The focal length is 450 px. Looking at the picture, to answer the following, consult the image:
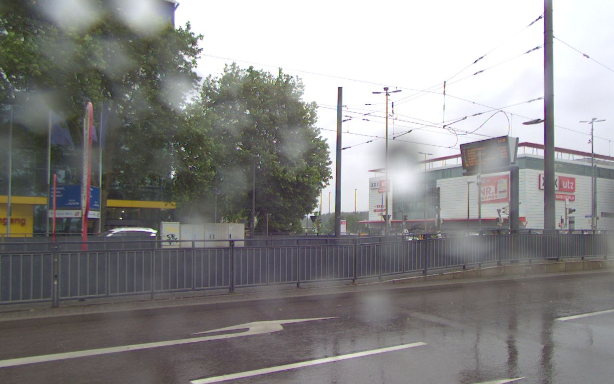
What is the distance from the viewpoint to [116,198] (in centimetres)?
5204

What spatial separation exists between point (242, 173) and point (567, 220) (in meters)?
29.7

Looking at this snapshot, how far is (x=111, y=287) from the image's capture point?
23.2 feet

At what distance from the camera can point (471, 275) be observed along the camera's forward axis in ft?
36.2

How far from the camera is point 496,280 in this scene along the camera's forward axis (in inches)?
442

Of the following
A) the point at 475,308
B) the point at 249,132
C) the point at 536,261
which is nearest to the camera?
the point at 475,308

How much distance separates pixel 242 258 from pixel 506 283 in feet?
22.4

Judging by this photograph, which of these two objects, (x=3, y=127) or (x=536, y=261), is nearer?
(x=536, y=261)

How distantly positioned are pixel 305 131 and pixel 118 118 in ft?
54.2

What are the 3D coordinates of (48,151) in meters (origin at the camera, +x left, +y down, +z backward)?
(20.68, -3.12, -36.00)

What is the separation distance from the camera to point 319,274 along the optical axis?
9.09 meters

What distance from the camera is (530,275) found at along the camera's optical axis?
39.2 feet

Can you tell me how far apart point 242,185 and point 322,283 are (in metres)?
31.9

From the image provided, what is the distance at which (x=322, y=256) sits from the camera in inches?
362

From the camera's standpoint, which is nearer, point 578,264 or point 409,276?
point 409,276

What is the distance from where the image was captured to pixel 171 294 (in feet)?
24.6

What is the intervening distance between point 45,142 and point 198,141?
11.0m

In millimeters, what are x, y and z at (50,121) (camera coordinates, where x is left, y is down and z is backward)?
(17335, -4578, -30485)

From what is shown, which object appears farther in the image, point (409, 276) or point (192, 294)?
point (409, 276)

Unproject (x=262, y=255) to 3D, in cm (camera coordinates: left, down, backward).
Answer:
(85, 116, -850)

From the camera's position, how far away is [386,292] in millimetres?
9119

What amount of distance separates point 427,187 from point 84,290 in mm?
44067

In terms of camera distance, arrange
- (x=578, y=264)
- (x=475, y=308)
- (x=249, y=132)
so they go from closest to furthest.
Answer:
1. (x=475, y=308)
2. (x=578, y=264)
3. (x=249, y=132)
